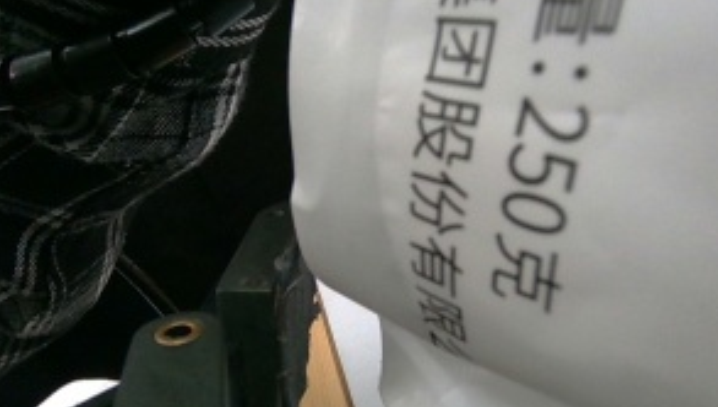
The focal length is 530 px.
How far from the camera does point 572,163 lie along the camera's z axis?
0.163 ft

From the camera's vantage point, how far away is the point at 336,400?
0.288 meters

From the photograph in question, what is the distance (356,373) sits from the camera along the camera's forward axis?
289 millimetres

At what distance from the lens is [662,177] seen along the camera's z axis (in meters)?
0.045

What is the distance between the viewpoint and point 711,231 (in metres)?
0.043

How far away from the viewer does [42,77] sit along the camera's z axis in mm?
125

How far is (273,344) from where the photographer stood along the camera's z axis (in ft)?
0.268

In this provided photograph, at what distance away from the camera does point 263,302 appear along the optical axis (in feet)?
0.264

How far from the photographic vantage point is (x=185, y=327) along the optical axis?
0.077m
